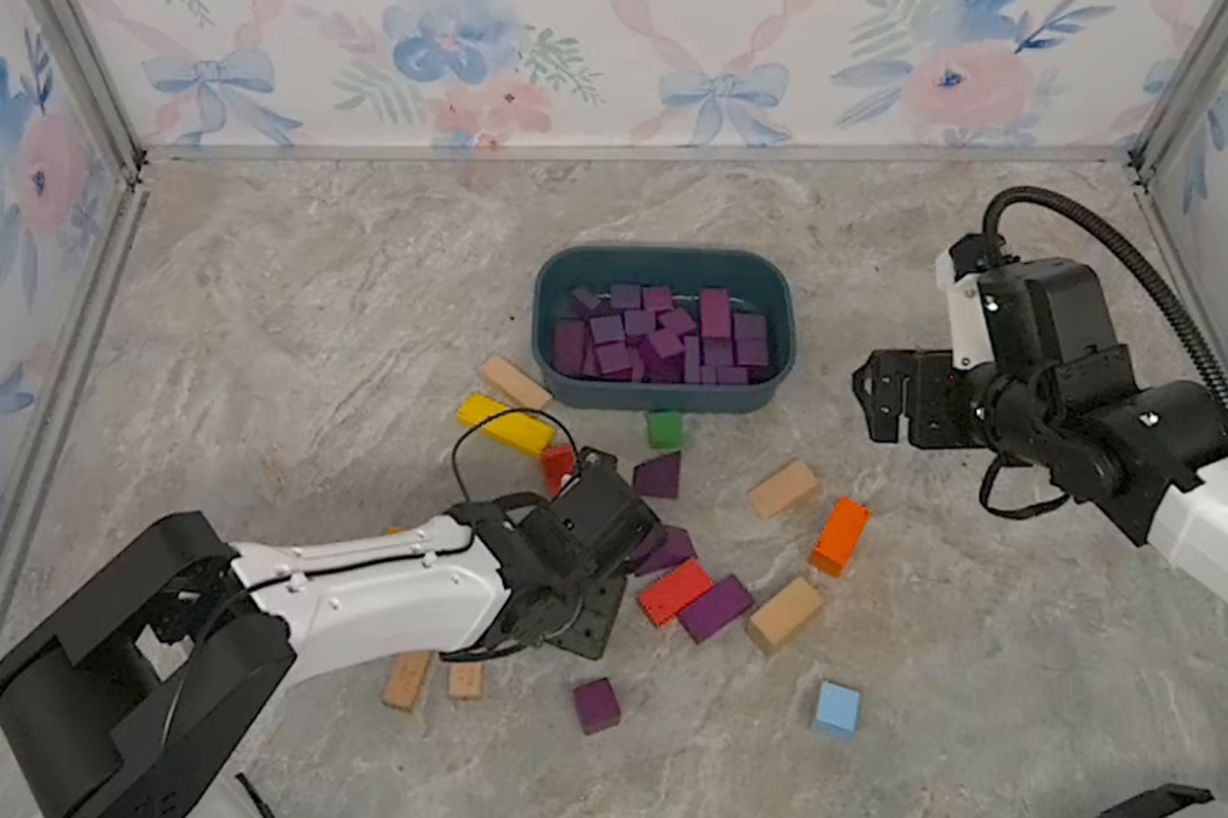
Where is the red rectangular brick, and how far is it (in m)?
(661, 600), 0.897 m
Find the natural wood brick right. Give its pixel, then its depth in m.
(796, 484), 0.965 m
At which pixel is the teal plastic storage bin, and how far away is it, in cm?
(661, 329), 104.1 cm
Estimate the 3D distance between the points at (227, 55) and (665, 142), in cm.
49.9
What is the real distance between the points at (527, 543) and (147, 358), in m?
0.574
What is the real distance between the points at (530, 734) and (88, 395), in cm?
53.7
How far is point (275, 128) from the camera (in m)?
1.242
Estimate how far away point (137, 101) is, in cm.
120.6
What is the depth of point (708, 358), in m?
1.039
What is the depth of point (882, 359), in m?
0.743
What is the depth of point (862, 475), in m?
0.983
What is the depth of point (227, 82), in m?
1.191
